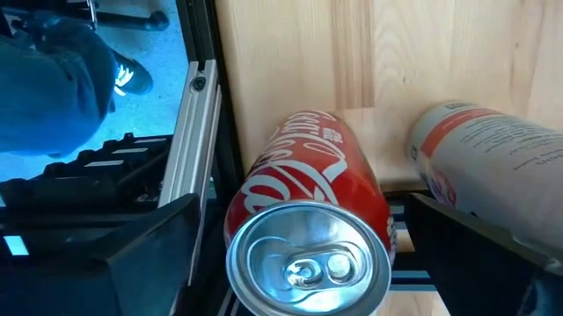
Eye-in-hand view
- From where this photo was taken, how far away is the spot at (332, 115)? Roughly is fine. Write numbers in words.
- eighteen centimetres
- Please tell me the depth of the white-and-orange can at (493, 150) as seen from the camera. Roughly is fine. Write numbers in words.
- eleven centimetres
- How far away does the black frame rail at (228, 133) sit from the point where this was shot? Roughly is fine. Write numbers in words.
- twenty centimetres
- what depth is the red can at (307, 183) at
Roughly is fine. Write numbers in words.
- nine centimetres
